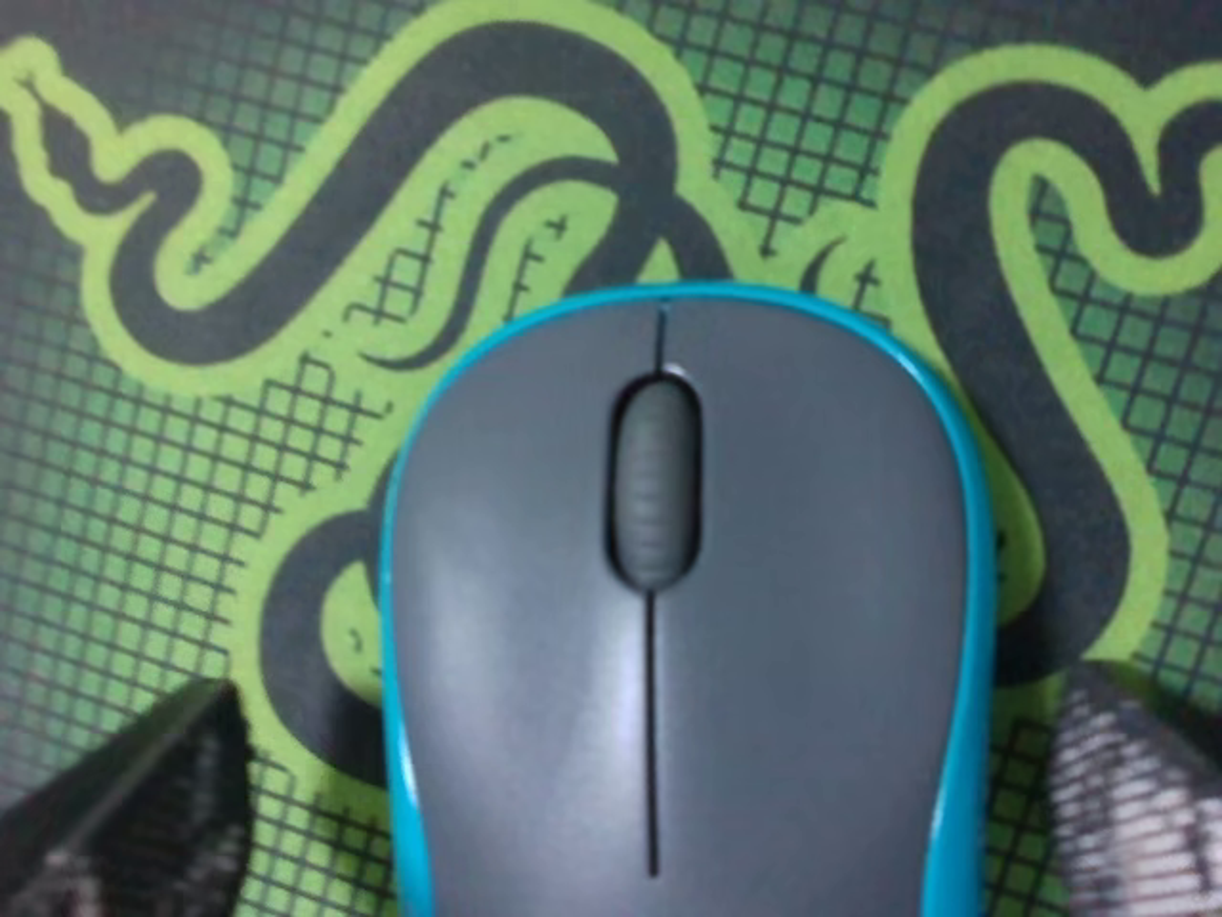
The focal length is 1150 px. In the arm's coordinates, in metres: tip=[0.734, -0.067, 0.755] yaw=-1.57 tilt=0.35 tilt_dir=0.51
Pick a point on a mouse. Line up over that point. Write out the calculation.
Mouse: pixel (690, 577)
Spot straight below the gripper: (650, 761)
Error right in the image ≈ 0.006 m
Error up in the image ≈ 0.022 m
Image right, in the arm's axes = (cos(yaw), sin(yaw)) = (cos(-1.57), sin(-1.57)) = (0.001, -1.000)
Image up, in the arm's axes = (-sin(yaw), cos(yaw)) = (1.000, 0.001)
Move = error right × image right + error up × image up = 0.006 × (0.001, -1.000) + 0.022 × (1.000, 0.001) = (0.022, -0.006) m
New position = tip + move = (0.734, -0.067) + (0.022, -0.006) = (0.756, -0.073) m
Length of the move = √(0.022² + (-0.006)²) = 0.023 m
Lined up to begin with (within 0.02 m)? 0.023 ≥ 0.02, so no
